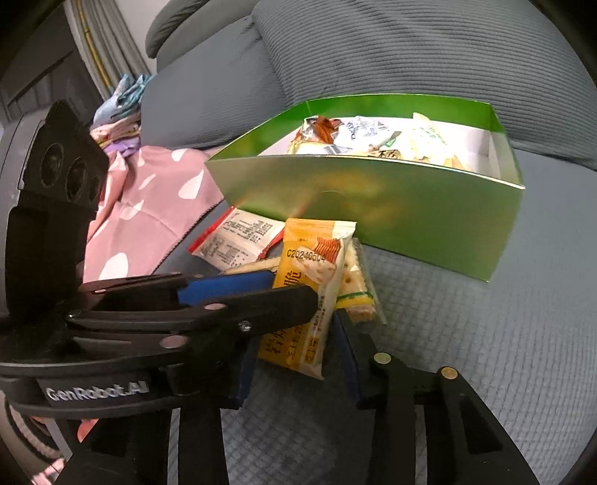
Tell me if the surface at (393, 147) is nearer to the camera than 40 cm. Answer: Yes
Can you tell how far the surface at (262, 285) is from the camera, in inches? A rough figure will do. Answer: Around 5 in
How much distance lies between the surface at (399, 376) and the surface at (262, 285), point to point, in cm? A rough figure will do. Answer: Around 9 cm
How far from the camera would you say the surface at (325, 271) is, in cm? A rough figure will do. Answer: Around 11 cm
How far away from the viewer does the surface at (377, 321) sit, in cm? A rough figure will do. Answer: Around 12 cm
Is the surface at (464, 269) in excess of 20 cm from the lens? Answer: No
